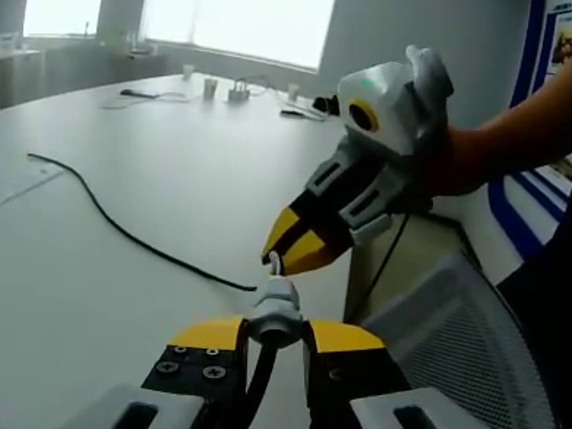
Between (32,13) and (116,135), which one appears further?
(32,13)

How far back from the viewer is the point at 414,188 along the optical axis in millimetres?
220

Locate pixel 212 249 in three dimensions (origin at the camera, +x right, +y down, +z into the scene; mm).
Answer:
(-109, 54, 456)

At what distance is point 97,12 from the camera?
2.414m

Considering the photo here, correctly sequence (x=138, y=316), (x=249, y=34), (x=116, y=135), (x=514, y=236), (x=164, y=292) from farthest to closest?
(x=249, y=34) > (x=514, y=236) > (x=116, y=135) > (x=164, y=292) > (x=138, y=316)

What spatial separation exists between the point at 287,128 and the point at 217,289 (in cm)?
89.3

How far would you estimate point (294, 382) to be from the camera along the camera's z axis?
0.297 metres

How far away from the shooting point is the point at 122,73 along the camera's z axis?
232.1 centimetres

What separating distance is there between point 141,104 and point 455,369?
47.56 inches

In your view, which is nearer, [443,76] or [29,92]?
[443,76]

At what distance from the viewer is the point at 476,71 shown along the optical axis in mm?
1825

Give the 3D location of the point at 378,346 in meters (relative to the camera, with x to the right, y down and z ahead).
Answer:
(0.030, 0.043, 0.092)

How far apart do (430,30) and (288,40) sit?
44.59 inches

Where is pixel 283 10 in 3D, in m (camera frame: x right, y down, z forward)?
(-0.010, -1.614, 2.091)

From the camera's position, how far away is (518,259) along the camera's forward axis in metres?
1.506

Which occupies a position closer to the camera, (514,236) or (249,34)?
(514,236)

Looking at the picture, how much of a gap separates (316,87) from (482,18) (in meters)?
1.466

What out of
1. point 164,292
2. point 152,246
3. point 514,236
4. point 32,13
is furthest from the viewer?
point 32,13

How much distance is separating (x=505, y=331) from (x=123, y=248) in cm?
46.5

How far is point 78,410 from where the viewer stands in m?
0.194

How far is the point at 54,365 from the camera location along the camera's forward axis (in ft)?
0.723

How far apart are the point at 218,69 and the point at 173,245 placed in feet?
7.841

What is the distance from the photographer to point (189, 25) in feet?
7.660
